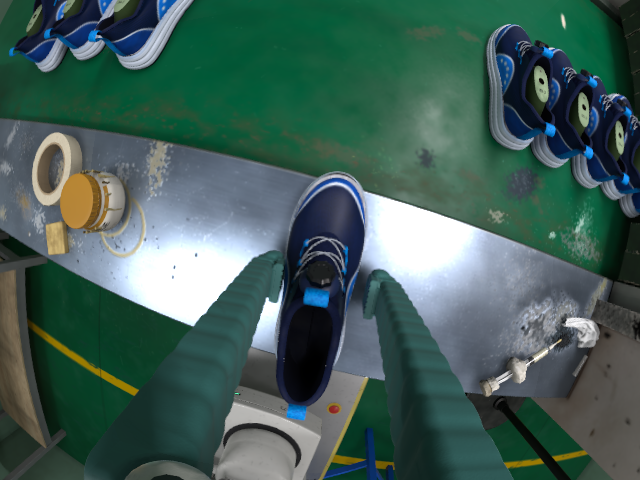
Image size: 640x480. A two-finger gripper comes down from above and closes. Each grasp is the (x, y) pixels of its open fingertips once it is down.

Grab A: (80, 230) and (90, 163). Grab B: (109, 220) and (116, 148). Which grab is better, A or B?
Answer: A

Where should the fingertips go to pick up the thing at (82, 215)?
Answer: [[92, 236], [96, 167]]

